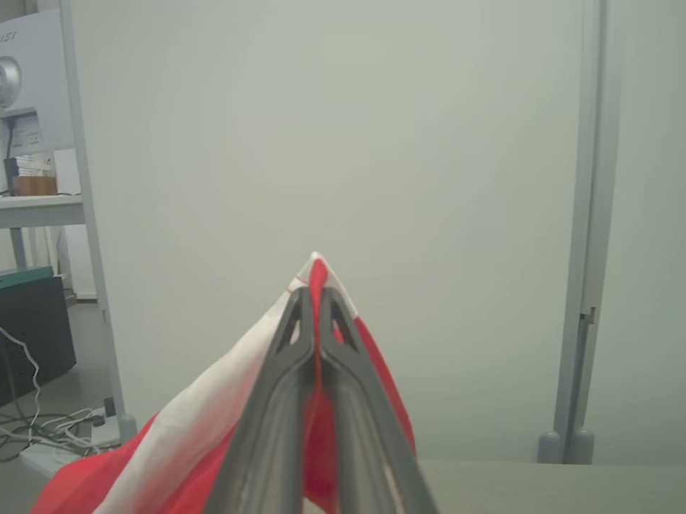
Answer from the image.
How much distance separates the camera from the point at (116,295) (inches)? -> 29.3 in.
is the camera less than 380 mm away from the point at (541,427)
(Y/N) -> N.
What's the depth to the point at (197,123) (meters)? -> 0.679 m.
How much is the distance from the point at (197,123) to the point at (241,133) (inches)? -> 3.6 in.
